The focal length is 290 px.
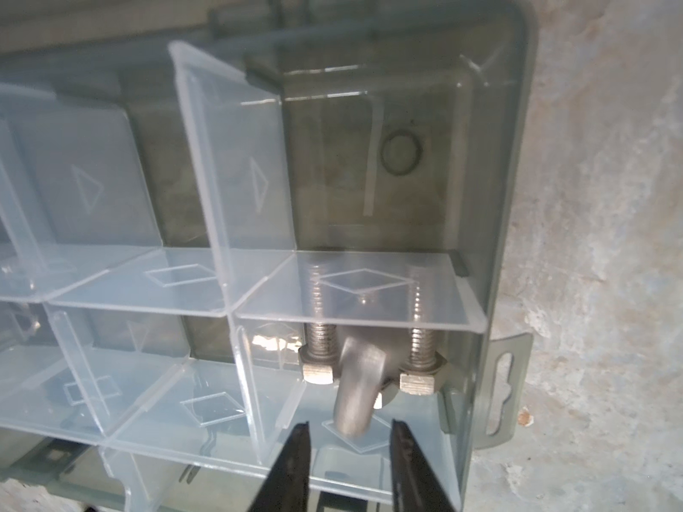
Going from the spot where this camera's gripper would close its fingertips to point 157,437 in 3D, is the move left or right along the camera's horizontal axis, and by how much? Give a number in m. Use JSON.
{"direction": "left", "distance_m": 0.081}

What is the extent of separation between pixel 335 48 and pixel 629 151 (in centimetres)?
10.8

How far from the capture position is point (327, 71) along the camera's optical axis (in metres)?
0.112

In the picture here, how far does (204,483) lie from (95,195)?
6.16 inches

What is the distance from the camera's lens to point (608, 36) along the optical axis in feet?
0.300

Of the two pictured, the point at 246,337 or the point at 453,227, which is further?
the point at 453,227

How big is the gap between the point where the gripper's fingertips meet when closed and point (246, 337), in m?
0.045

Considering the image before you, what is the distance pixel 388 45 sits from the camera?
0.105 m

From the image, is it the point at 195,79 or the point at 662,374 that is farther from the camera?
the point at 662,374

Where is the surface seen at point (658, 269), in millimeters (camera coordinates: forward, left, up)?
(106, -122, -5)

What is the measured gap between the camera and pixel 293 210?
131mm

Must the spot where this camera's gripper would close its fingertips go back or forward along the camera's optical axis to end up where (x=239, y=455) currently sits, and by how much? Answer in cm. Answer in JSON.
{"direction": "forward", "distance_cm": 2.0}

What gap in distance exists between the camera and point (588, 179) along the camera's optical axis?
10.3 centimetres

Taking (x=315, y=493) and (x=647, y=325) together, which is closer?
(x=647, y=325)

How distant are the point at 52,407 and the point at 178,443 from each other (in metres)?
0.079

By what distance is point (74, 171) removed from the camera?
4.48 inches

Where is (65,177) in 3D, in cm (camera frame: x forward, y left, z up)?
(11.2, 10.2, 2.7)

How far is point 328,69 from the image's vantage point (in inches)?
4.40

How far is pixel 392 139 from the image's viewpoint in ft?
0.373

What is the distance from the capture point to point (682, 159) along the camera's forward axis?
0.096 metres

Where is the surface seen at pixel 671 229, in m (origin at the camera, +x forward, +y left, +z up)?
(0.102, -0.121, 0.009)

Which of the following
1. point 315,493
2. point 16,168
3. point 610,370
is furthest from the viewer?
point 315,493

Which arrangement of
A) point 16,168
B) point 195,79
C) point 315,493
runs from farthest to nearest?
point 315,493 → point 16,168 → point 195,79

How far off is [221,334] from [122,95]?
4.54 inches

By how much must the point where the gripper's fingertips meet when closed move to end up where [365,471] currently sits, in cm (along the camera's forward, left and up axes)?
(1.2, -0.7, -1.9)

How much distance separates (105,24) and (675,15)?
0.199m

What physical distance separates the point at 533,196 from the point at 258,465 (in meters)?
0.143
